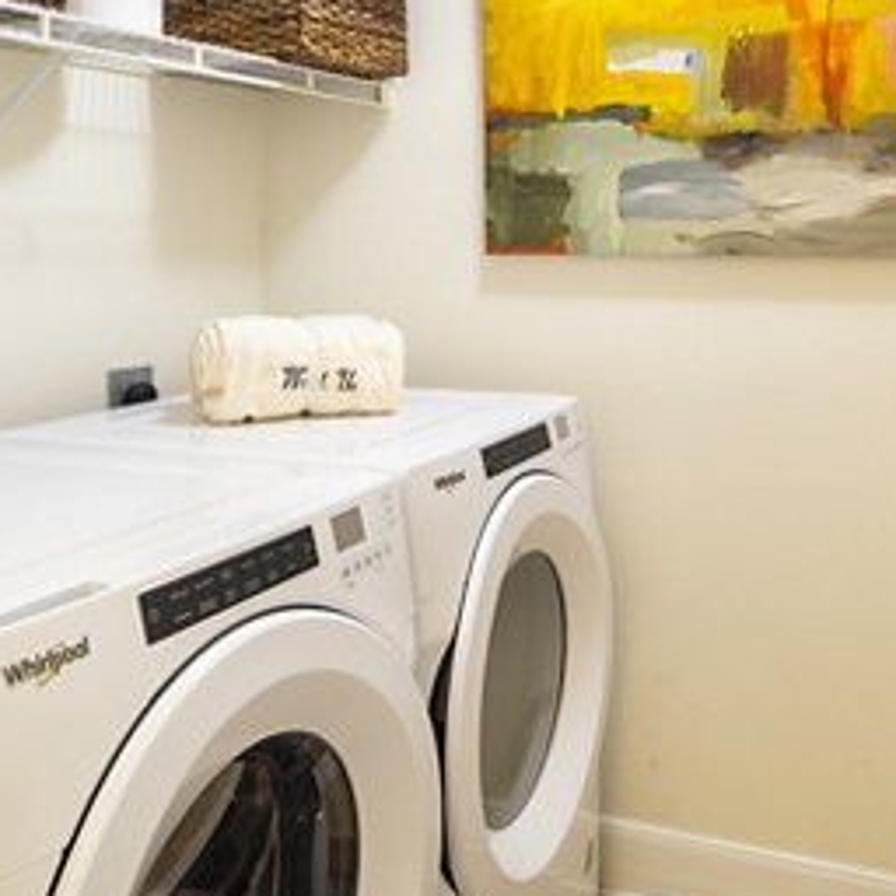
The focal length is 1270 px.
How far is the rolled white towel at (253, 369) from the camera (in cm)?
175.5
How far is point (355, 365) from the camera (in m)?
1.851
